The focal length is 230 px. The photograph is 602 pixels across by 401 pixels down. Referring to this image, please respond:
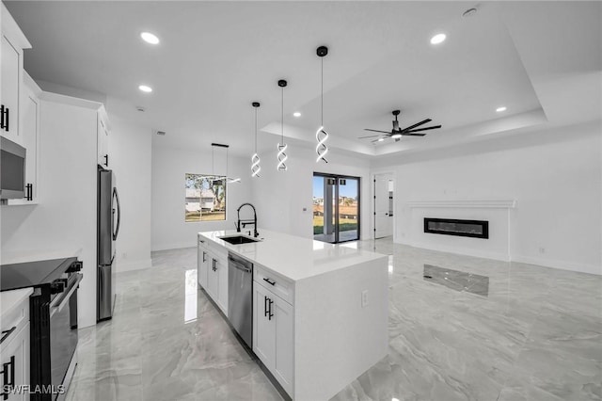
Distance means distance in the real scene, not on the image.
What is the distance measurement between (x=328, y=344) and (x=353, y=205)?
21.7ft

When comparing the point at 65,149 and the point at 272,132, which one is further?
the point at 272,132

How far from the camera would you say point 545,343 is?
7.47 ft

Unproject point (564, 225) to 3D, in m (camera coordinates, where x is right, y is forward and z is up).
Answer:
(5.33, 4.68, -0.50)

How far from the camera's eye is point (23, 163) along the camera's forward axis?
1.97 meters

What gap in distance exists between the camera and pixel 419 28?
6.95 ft

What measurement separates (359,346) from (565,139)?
618 cm

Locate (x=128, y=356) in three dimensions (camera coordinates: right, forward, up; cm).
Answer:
(-157, 211, -142)

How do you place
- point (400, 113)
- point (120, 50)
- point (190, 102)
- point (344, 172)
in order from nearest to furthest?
point (120, 50), point (190, 102), point (400, 113), point (344, 172)

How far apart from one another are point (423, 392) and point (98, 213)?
140 inches

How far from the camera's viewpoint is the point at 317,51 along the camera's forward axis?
2.39 m

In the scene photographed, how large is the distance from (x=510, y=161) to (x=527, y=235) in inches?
67.2

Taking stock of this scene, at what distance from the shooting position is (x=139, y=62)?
2623 mm

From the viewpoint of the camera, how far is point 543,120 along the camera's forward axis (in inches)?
175

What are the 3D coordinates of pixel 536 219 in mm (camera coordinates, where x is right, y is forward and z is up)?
(5094, 5008, -417)

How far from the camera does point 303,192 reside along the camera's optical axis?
6.53 metres

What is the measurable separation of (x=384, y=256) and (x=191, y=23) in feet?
8.75

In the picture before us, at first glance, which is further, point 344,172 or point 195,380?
point 344,172

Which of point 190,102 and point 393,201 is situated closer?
point 190,102

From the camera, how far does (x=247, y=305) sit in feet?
6.73

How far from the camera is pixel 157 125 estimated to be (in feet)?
15.5

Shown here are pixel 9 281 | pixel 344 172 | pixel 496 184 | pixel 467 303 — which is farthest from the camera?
pixel 344 172

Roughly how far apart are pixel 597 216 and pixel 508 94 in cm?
303
